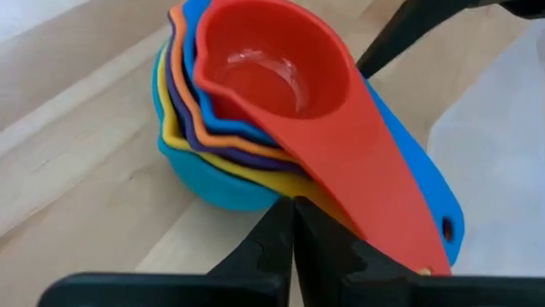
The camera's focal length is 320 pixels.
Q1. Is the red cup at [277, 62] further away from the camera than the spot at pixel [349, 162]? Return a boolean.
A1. true

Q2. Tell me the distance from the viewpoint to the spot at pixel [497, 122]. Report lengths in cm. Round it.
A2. 25 centimetres

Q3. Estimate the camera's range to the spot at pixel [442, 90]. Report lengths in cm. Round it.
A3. 25 centimetres

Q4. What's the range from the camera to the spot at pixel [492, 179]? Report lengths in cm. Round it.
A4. 23 centimetres

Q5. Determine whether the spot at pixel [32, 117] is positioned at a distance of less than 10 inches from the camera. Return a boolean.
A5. true

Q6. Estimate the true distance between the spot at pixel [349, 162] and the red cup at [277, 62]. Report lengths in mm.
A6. 63 millimetres

